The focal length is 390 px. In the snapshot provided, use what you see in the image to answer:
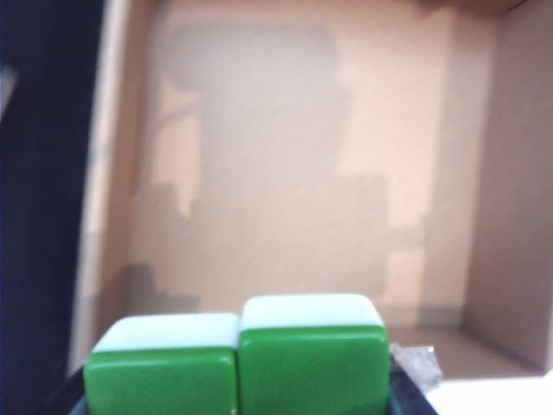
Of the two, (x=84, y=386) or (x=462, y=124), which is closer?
(x=84, y=386)

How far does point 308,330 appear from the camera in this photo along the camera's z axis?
3.16 inches

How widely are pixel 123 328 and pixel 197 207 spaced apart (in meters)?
0.110

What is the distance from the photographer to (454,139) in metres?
0.226

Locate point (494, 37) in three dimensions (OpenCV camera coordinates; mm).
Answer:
(120, -97, 225)

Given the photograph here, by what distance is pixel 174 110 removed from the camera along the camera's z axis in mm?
192

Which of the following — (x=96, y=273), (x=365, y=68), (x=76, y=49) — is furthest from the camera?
(x=365, y=68)

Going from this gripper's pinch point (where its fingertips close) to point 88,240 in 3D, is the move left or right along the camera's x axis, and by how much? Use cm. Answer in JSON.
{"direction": "left", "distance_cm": 5.7}

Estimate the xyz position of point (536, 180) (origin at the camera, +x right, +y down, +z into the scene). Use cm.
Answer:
(12.2, -1.4, 19.1)

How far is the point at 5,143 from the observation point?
0.181 meters

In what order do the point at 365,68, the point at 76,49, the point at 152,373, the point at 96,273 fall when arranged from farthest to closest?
the point at 365,68 → the point at 76,49 → the point at 96,273 → the point at 152,373

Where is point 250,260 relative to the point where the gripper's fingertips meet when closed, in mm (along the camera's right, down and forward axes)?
(-8, -11, 109)

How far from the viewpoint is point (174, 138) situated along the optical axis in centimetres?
19.3

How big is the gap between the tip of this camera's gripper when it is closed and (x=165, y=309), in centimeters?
11.4

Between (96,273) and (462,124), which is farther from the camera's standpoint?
(462,124)

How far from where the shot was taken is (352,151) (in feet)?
0.698

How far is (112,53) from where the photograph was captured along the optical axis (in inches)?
5.29

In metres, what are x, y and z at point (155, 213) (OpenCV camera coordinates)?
(-0.063, 0.003, 0.193)

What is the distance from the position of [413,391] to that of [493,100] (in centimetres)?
19.5

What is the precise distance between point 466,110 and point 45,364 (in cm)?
25.8

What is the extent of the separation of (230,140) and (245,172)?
18mm

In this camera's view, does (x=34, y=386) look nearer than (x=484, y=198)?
Yes

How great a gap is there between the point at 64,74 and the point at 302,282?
155 millimetres

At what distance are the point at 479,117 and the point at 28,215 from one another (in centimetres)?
24.3

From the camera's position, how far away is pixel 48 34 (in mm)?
183

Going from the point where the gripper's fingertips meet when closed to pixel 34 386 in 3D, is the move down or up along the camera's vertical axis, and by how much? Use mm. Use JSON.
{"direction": "down", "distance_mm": 47}

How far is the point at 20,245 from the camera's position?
184 mm
